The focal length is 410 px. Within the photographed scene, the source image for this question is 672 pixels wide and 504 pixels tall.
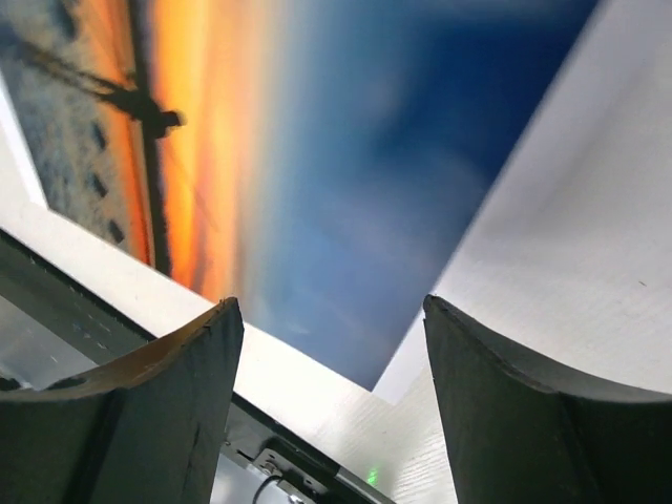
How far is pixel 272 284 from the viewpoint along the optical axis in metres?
0.24

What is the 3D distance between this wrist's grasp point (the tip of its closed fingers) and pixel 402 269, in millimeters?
54

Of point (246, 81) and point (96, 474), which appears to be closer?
point (96, 474)

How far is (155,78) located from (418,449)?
0.905ft

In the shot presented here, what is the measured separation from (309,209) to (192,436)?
11.7cm

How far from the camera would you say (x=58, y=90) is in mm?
217

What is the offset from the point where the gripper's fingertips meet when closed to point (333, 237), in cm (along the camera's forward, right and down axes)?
(4.8, 0.2, -2.4)

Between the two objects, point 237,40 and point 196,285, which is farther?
point 196,285

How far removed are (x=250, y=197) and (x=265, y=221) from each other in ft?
0.05

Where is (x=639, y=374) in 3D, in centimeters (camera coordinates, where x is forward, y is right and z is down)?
(17.2, 13.0, 5.3)

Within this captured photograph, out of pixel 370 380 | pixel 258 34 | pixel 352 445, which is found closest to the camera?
pixel 258 34

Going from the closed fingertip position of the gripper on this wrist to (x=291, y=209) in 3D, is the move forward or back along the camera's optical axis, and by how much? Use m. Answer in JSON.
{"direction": "forward", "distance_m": 0.049}

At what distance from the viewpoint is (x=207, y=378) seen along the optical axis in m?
0.11

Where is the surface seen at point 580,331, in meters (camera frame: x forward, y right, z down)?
(0.170, 0.103, 0.034)

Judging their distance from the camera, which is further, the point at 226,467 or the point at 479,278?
the point at 226,467

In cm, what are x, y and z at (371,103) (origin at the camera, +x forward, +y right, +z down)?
(15.0, 1.4, -5.3)

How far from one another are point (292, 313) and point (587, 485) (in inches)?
7.82

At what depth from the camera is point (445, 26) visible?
0.13 metres

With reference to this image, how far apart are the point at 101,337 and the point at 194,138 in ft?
0.96

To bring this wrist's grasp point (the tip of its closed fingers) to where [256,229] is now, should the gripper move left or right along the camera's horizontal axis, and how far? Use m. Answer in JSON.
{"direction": "left", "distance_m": 0.039}

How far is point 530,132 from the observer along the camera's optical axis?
133mm

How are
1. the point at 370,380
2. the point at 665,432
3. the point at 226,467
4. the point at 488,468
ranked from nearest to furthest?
the point at 665,432, the point at 488,468, the point at 370,380, the point at 226,467

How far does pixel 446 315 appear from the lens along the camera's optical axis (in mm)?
123

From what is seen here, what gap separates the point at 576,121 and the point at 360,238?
9.6cm

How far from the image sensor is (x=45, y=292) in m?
0.39

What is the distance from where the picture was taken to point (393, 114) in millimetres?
149

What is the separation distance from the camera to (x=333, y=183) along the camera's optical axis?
179mm
